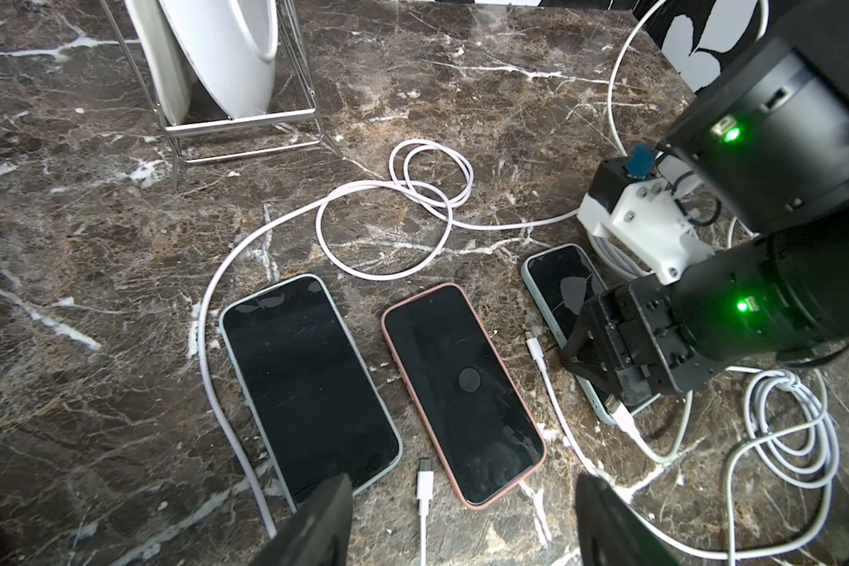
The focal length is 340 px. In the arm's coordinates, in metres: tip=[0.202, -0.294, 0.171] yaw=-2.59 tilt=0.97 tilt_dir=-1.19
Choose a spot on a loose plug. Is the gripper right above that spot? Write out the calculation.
Loose plug: at (425, 477)
Spot straight below the gripper: (406, 489)
Gap right in the picture ≈ 0.012 m
Gap up in the picture ≈ 0.007 m
Picture right, in the arm's axes = (cos(yaw), sin(yaw)) = (cos(-2.59), sin(-2.59)) = (-0.852, -0.524)
Picture up, in the arm's axes = (-sin(yaw), cos(yaw)) = (0.524, -0.852)
Move = gap right * picture right + gap up * picture up = 0.012 * (-0.852, -0.524) + 0.007 * (0.524, -0.852) = (-0.007, -0.012) m
New position = tip + move = (0.202, -0.294) + (-0.007, -0.012) = (0.195, -0.306) m
Distance to move = sqrt((-0.007)^2 + (-0.012)^2) = 0.014 m
Lined up (within 0.02 m)? 0.014 < 0.02, so yes
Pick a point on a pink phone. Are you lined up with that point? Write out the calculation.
Pink phone: at (460, 394)
Spot straight below the gripper: (406, 489)
Gap right in the picture ≈ 0.035 m
Gap up in the picture ≈ 0.059 m
Picture right, in the arm's axes = (cos(yaw), sin(yaw)) = (cos(-2.59), sin(-2.59)) = (-0.852, -0.524)
Picture up, in the arm's axes = (-sin(yaw), cos(yaw)) = (0.524, -0.852)
Move = gap right * picture right + gap up * picture up = 0.035 * (-0.852, -0.524) + 0.059 * (0.524, -0.852) = (0.001, -0.069) m
New position = tip + move = (0.202, -0.294) + (0.001, -0.069) = (0.203, -0.363) m
Distance to move = sqrt(0.001^2 + (-0.069)^2) = 0.069 m
Lined up (within 0.02 m)? 0.069 >= 0.02, so no
